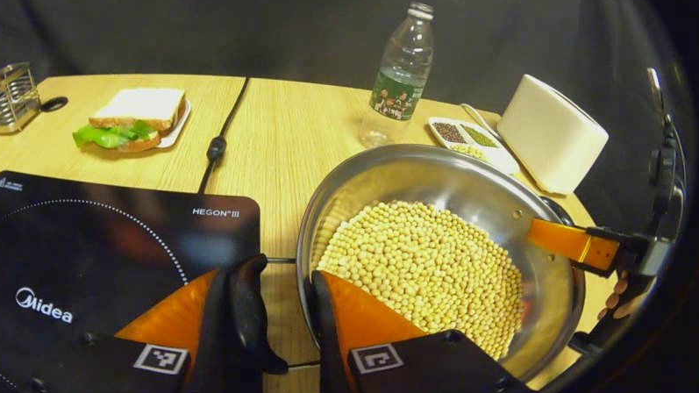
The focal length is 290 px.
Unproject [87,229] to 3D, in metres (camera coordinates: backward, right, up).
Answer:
(-0.125, -0.168, -0.035)

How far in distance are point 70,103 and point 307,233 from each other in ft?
1.433

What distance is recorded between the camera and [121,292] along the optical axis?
113 millimetres

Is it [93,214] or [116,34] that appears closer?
[93,214]

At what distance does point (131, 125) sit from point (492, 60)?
2.480 feet

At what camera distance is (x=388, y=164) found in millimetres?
251

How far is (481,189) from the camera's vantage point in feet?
0.956

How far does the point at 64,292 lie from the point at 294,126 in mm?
322

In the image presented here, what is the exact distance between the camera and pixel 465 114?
532mm

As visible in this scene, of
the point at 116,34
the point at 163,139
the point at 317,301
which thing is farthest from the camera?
the point at 116,34

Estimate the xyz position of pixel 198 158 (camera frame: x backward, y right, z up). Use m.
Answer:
(-0.256, -0.155, 0.042)

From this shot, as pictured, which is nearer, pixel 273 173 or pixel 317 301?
pixel 317 301

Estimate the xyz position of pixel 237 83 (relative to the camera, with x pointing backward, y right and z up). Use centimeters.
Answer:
(-39.1, -17.5, 20.7)

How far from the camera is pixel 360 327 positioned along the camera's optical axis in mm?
99

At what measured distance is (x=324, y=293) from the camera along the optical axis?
126 millimetres

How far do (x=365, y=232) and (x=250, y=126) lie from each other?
0.675ft

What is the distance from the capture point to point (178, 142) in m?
0.264

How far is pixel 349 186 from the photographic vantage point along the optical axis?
0.728ft

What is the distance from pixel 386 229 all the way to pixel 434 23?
1.673 ft

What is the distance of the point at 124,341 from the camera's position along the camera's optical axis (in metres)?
0.057

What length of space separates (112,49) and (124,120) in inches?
15.22

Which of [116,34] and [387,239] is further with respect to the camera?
[116,34]

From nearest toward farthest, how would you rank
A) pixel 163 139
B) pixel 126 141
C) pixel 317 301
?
pixel 317 301
pixel 126 141
pixel 163 139
